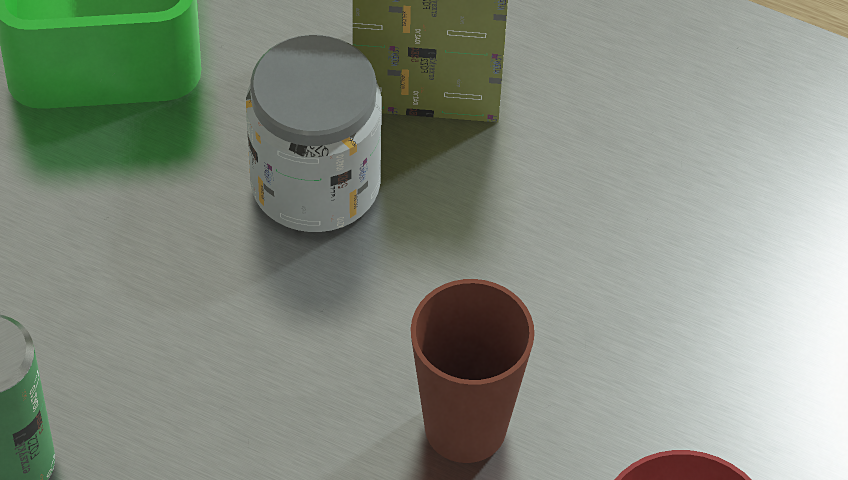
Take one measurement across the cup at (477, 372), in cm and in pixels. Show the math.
True size ≈ 6.7 cm
Edge pixels: (413, 353), (520, 385)
Apparent size = √((520 − 413)² + (385 − 353)²) = 112 px
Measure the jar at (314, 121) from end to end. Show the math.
True size ≈ 12.8 cm
Edge pixels: (314, 35), (314, 231)
Apparent size = 231 − 35 = 196 px
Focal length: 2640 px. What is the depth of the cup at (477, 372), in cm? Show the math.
Distance = focal length × true size / apparent size = 2640 × 6.7 / 112 = 157.9 cm
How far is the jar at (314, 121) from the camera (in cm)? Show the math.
Distance = focal length × true size / apparent size = 2640 × 12.8 / 196 = 172.4 cm
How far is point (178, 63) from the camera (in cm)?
172.1
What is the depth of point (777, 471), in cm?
160.6
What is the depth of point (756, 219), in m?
1.708
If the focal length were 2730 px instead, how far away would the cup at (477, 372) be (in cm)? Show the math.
Distance = focal length × true size / apparent size = 2730 × 6.7 / 112 = 163.3 cm
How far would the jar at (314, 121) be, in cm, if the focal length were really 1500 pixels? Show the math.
Distance = focal length × true size / apparent size = 1500 × 12.8 / 196 = 98.0 cm
